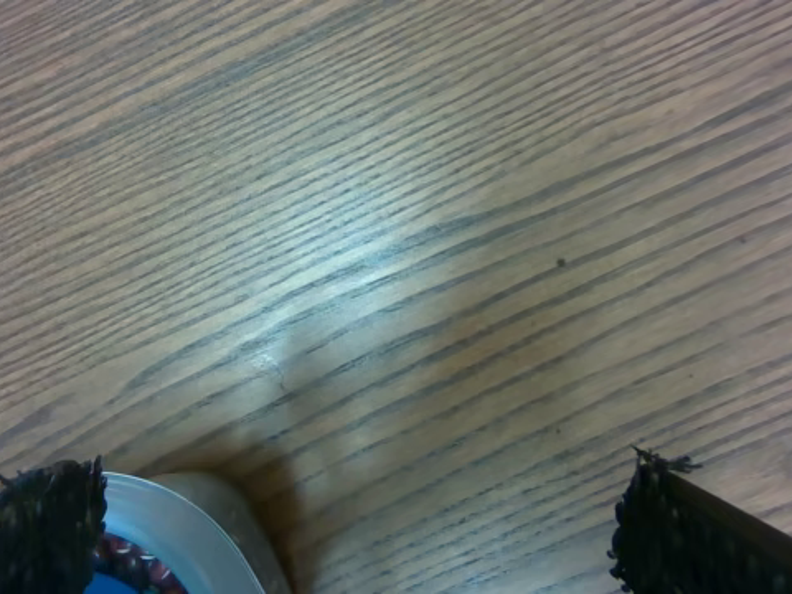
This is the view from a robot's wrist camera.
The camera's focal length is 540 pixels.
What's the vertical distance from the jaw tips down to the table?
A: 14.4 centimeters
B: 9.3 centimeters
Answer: B
